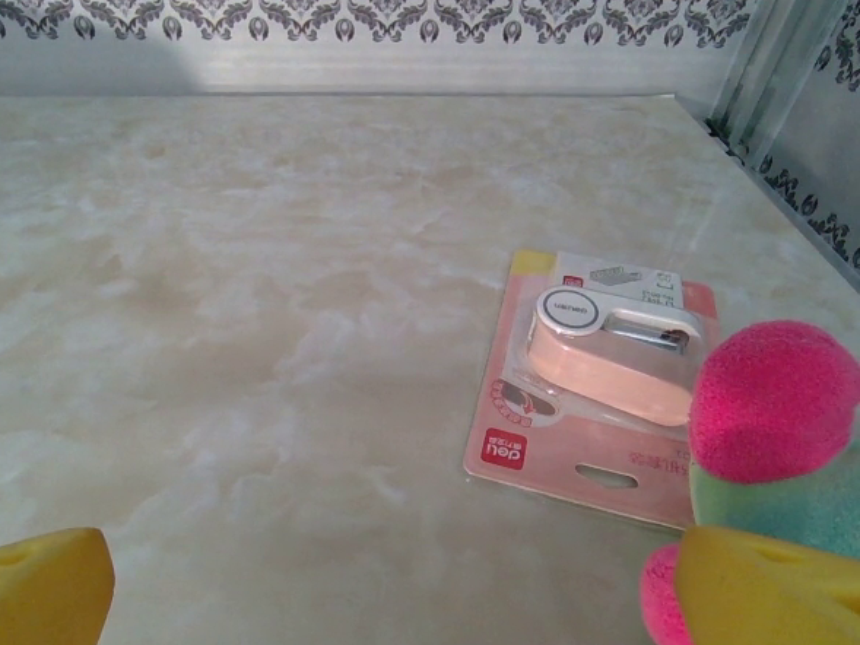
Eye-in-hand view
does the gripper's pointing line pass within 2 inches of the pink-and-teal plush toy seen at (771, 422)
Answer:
no
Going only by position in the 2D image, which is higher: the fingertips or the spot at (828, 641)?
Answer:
the fingertips
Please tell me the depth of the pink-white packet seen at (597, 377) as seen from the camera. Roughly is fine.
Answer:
8 inches
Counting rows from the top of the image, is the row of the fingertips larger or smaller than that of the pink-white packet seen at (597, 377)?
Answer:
larger
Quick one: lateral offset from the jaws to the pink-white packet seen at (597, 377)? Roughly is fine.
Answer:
right by 3 inches
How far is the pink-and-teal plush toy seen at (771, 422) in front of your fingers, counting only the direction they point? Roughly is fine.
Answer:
2 inches
